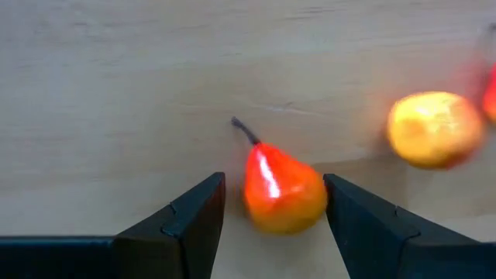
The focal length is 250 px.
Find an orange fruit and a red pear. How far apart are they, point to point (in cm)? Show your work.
Orange fruit: at (434, 129), depth ≈ 9.1 cm
Red pear: at (283, 190), depth ≈ 8.9 cm
Difference in the image plane ≈ 6.0 cm
Depth difference = 9.1 - 8.9 = 0.2 cm
Straight-line distance = √(difference in the image plane² + depth difference²) = √(6.0² + 0.2²) = 6.0 cm
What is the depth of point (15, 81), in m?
0.094
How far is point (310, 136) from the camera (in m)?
0.112
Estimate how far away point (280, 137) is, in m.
0.111
